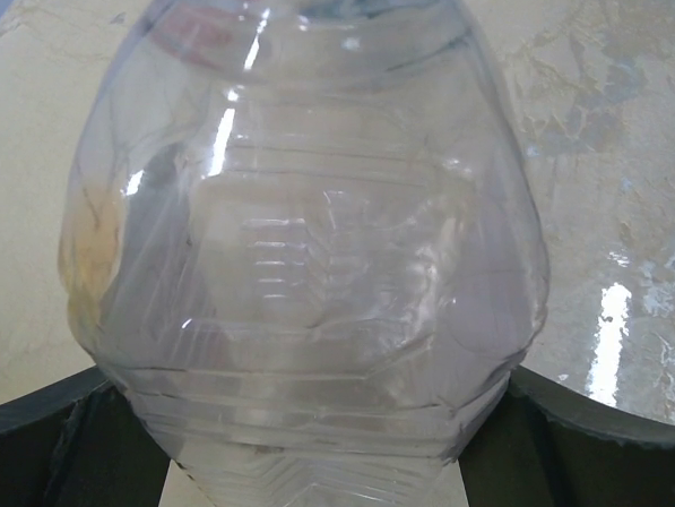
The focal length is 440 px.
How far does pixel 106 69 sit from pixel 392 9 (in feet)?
0.869

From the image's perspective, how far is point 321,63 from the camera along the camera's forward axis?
0.346 meters

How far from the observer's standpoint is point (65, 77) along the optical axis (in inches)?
16.67

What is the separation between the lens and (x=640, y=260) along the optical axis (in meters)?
0.225

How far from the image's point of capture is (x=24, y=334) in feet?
1.016

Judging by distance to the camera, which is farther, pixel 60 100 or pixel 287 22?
pixel 60 100

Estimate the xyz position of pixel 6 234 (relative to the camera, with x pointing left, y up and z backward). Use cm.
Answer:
(26.9, 1.5, -35.7)

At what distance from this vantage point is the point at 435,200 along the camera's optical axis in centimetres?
27.9

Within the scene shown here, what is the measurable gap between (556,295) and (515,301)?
0.025 meters

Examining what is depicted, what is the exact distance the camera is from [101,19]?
448 mm

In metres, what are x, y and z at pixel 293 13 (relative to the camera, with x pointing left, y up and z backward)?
(0.036, 0.198, -0.365)

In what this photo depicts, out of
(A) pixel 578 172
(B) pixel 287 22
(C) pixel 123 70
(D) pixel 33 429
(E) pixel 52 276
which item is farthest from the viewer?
(C) pixel 123 70

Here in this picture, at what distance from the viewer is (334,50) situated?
35.0 cm

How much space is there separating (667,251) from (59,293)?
384 mm

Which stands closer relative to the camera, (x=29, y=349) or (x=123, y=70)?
(x=29, y=349)

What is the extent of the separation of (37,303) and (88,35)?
0.285 meters

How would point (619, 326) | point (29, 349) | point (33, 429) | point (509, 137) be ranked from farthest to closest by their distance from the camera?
point (29, 349) → point (509, 137) → point (619, 326) → point (33, 429)

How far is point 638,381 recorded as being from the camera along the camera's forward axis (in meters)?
0.203

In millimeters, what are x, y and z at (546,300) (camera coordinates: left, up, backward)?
(-110, -25, -229)

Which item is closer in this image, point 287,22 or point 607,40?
point 607,40

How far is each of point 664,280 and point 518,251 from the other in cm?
7.2

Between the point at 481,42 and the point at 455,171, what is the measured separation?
10.1cm

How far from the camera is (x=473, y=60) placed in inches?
12.52
